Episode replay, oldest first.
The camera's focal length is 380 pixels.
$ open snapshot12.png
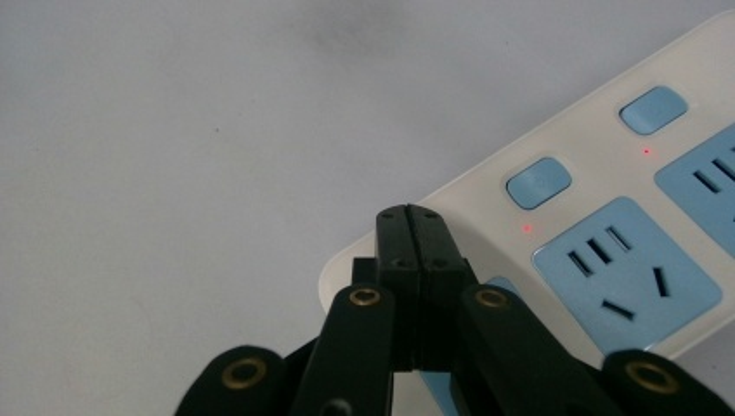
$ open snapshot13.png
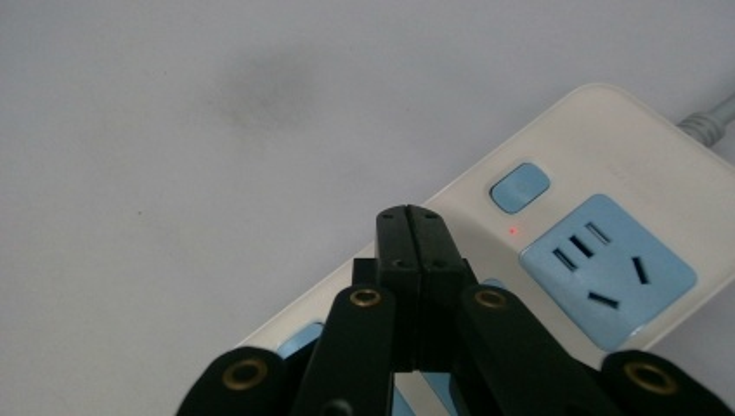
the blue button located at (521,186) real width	11 millimetres.
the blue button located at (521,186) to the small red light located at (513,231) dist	15 millimetres.
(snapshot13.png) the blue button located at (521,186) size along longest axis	18 millimetres.
